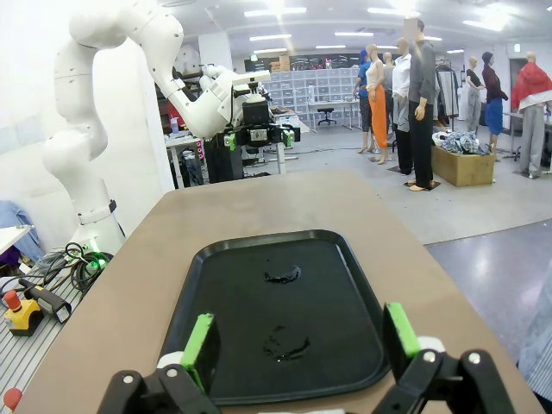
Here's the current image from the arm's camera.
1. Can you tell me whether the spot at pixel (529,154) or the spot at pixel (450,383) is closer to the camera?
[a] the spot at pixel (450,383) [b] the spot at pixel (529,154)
[a]
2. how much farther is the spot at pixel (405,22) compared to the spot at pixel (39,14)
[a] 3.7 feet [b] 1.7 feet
[a]
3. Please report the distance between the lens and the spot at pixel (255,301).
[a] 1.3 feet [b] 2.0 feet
[a]
